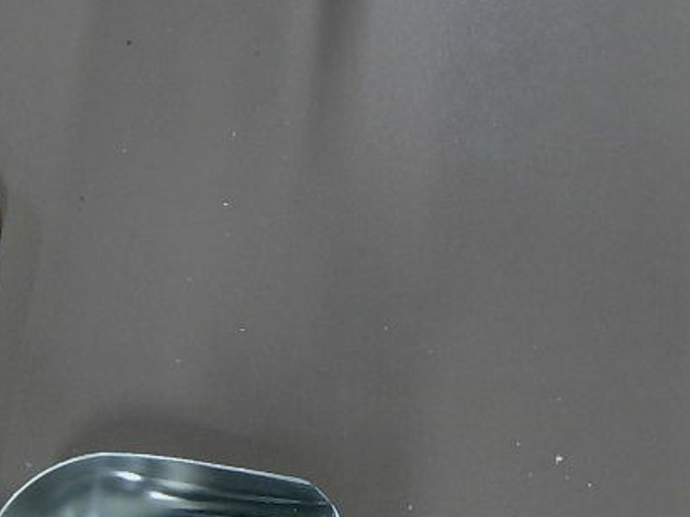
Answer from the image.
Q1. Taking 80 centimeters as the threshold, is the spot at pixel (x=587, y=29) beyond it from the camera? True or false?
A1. false

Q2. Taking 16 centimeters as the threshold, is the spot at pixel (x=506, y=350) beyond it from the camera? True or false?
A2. true

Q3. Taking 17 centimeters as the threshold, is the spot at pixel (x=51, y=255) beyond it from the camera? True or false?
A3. true

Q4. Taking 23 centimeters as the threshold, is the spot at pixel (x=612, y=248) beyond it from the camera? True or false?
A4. true

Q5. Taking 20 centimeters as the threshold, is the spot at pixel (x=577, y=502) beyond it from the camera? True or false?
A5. true

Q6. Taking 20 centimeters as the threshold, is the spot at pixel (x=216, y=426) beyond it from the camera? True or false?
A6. true

